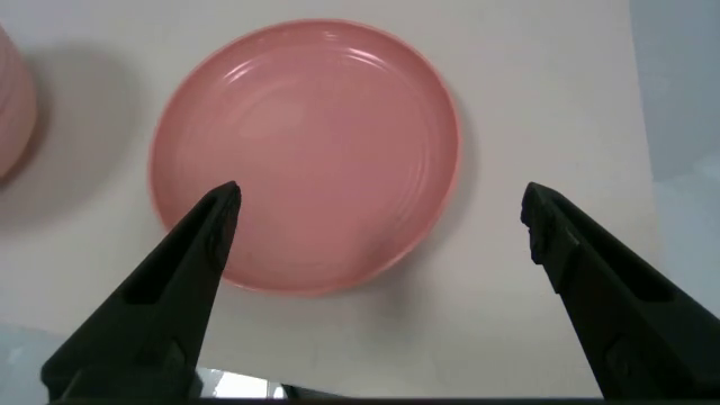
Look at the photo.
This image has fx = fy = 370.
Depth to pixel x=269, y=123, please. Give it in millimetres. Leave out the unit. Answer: 227
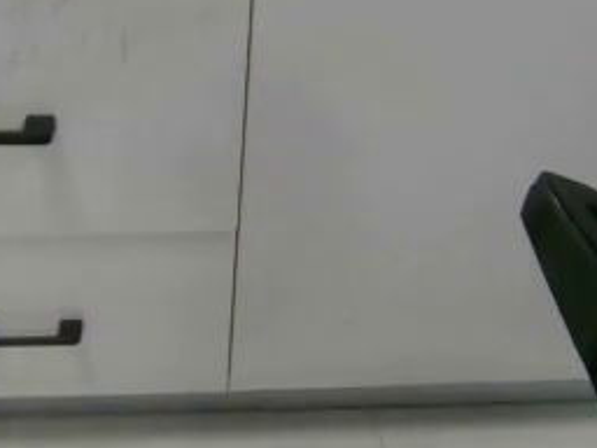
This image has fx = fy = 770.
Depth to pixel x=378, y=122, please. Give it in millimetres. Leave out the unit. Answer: 568
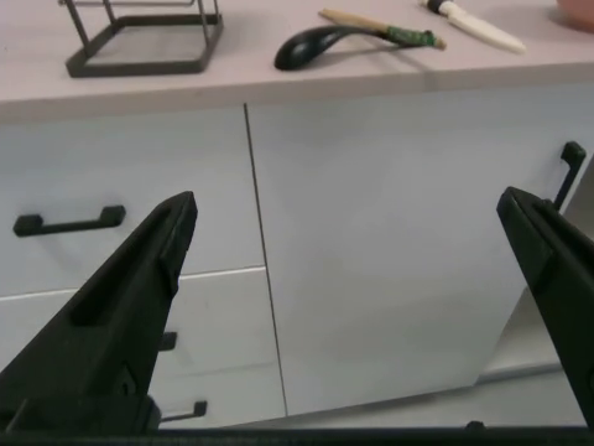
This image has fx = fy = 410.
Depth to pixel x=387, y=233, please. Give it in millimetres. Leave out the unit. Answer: 477
